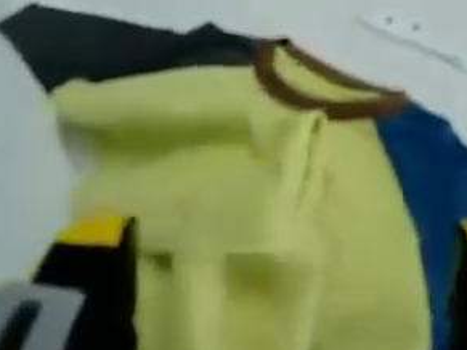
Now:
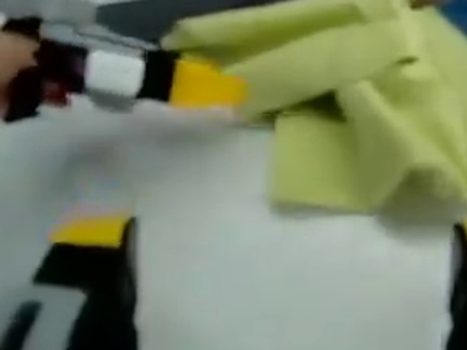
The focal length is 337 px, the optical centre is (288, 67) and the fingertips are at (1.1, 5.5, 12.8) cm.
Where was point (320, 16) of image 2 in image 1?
[203, 127]
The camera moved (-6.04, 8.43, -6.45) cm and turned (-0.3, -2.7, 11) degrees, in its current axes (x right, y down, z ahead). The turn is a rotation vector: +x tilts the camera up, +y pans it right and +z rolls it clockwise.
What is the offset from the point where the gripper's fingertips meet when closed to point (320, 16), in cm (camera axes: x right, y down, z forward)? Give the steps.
Same point in image 1: (203, 127)
Lens distortion: small
Corrected for the turn = (203, 127) rotated by (0.3, 2.7, -11) degrees = (232, 138)
Shift in y = 138 - 16 = 122 px
Pixels from centre = 138 - 67 = 71 px
Depth = (focal length * move down - pixels from centre * move ahead) / shift = (337 * 8.43 - 71 * (-6.45)) / 122 = (2840.91 - (-457.95)) / 122 = 3298.86 / 122 = 27.0 cm
Right of the camera = (x - centre x) * depth / focal length = (320 - 288) * 27.0 / 337 = 2.6 cm
Down from the camera = (y - centre y) * depth / focal length = (16 - 67) * 27.0 / 337 = -4.1 cm
From the fingertips = (right, down, depth) - fingertips = (2.6, -4.1, 27.0) - (1.1, 5.5, 12.8) = (1.5, -9.6, 14.2) cm
Between the fingers? no
